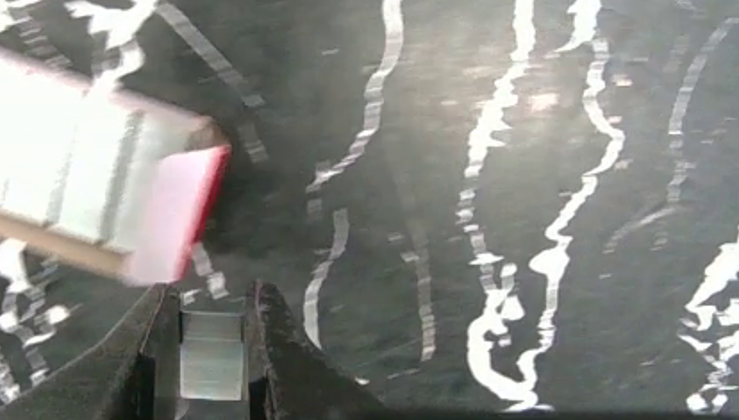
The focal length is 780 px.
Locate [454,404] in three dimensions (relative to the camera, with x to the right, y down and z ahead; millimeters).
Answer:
(21, 52, 211)

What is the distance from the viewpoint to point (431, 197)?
7.21 inches

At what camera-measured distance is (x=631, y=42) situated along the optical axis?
0.559 ft

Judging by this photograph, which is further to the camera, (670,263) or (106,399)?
(670,263)

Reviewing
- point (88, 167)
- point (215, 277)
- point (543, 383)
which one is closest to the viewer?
point (88, 167)

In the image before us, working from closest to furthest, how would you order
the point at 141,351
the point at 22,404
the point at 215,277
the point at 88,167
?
the point at 22,404, the point at 141,351, the point at 88,167, the point at 215,277

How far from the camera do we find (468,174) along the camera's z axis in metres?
0.181

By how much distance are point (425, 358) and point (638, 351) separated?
0.053 m

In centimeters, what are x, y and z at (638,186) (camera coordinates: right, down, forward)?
(5.9, -0.5, 18.5)

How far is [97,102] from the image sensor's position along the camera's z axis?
0.527ft

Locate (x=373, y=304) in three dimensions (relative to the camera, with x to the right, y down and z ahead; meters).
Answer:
(0.000, 0.023, 0.195)

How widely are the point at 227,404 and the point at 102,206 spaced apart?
0.068 metres

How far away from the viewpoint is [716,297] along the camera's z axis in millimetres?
200

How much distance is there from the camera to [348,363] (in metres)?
0.203

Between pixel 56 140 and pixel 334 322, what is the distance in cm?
8.1

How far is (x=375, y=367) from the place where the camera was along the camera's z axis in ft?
0.668

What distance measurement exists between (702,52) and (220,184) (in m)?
0.107

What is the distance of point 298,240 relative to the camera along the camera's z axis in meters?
0.186

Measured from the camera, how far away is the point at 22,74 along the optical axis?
0.157 meters

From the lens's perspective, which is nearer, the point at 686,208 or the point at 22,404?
the point at 22,404

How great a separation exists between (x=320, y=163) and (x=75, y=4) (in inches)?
2.51
